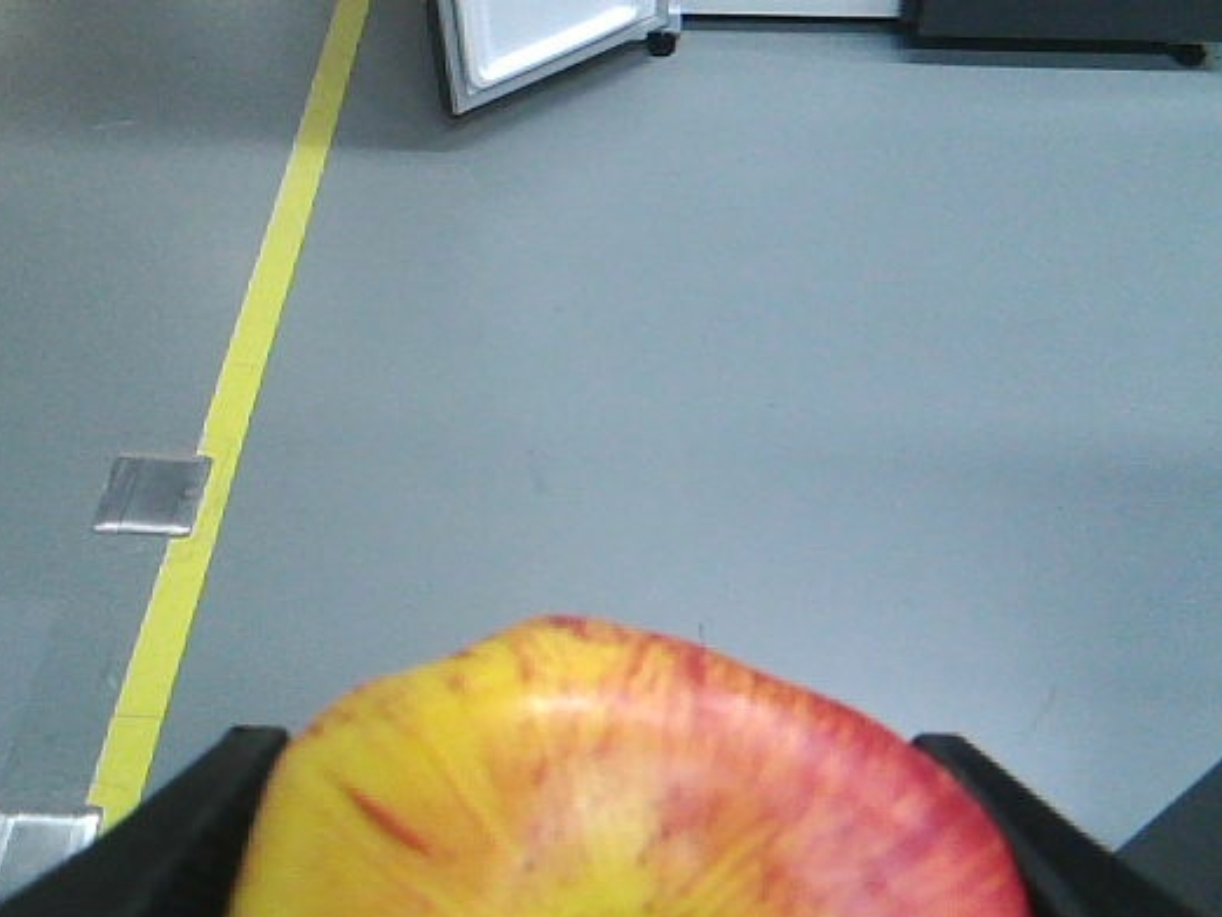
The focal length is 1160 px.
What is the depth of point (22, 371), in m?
1.542
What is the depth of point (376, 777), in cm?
9.6
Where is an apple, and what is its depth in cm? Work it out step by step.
Pixel: (582, 873)
Opposite edges: (242, 871), (1014, 871)
Span in the image = 1014 - 242 = 772 px
Actual span: about 6.5 cm
Distance from the camera = focal length * actual span / span in the image = 1160 * 6.5 / 772 = 9.8 cm
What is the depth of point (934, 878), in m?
0.094
